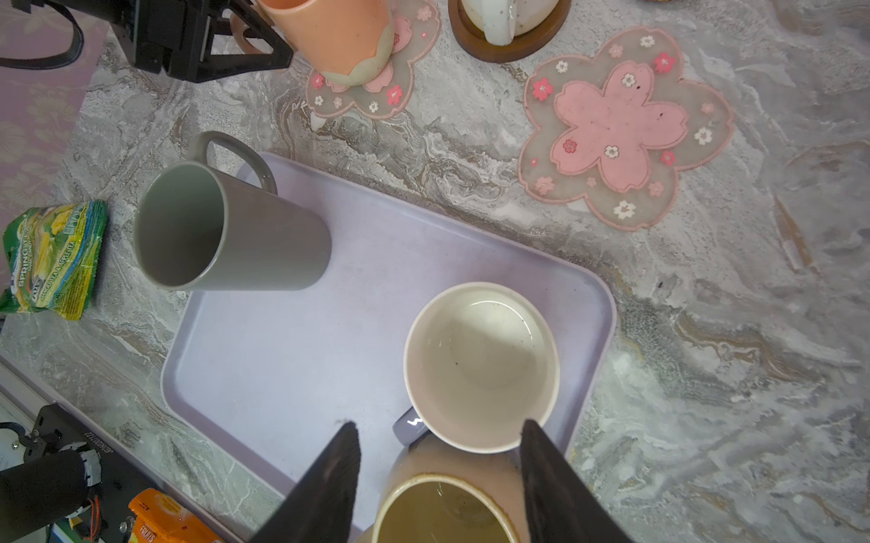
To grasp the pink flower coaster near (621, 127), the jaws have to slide right.
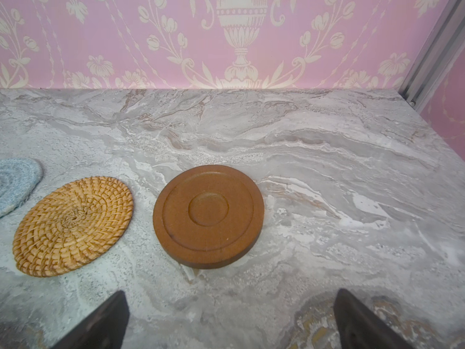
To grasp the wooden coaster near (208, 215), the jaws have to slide left.
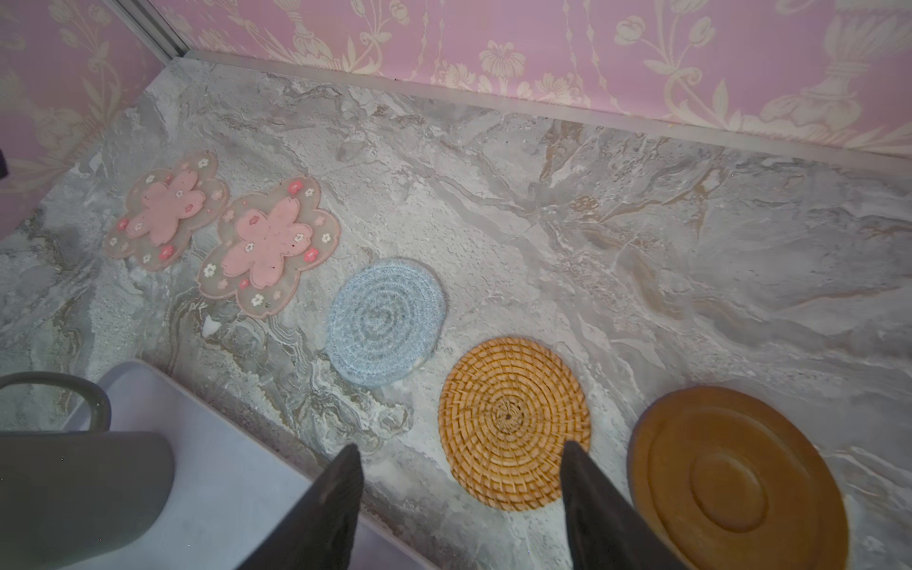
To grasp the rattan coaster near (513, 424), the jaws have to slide right.
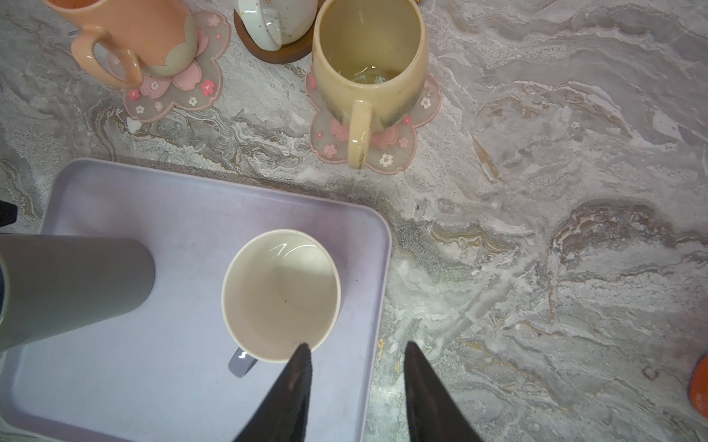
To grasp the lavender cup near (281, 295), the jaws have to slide left.
